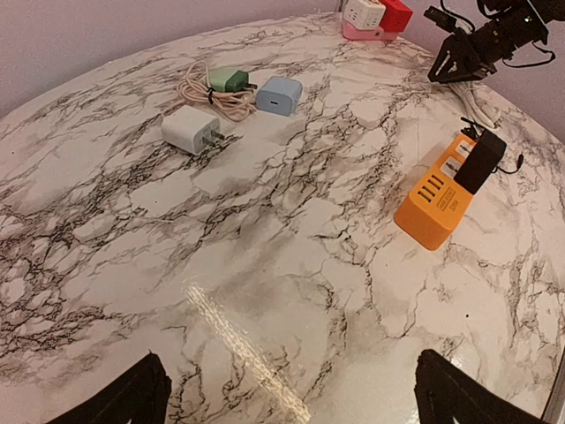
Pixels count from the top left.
Hooking the orange power strip and towing it rightward across the picture would take it which way, away from the centre or toward the centre?

away from the centre

To make the orange power strip's bounding box enclose the green charger seen at [226, 79] as well, do you extend it on the left or right side?

left

In pixel coordinates with the origin at the top-left and y increasing downward, which has the larger y value: the blue charger seen at [279, 94] or the orange power strip?

the orange power strip

After rotating the frame by 180°, which direction from the adapter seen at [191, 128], right or left, would you look to find the blue charger seen at [279, 94]?

left

Turning the picture a quarter turn clockwise, is the adapter then below or above the blue charger seen at [279, 94]?

above

Taking the top-left corner as the origin, which would have the minimum y pixel coordinate, the adapter or the orange power strip?

the adapter

